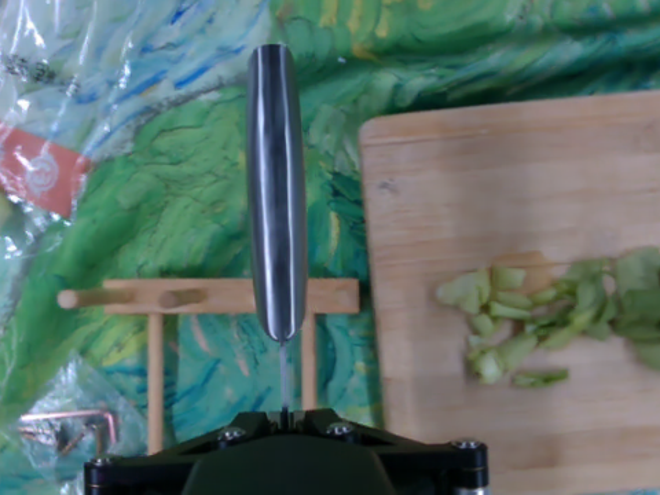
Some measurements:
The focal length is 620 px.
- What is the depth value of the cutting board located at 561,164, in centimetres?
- 38.9 centimetres
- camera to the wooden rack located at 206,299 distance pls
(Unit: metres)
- 0.377 metres
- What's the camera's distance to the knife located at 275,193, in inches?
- 6.6 inches
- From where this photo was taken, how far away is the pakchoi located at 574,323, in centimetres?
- 37.5 centimetres
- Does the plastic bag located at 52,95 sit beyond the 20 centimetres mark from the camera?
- yes
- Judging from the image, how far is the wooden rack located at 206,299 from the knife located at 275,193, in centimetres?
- 22.3 centimetres
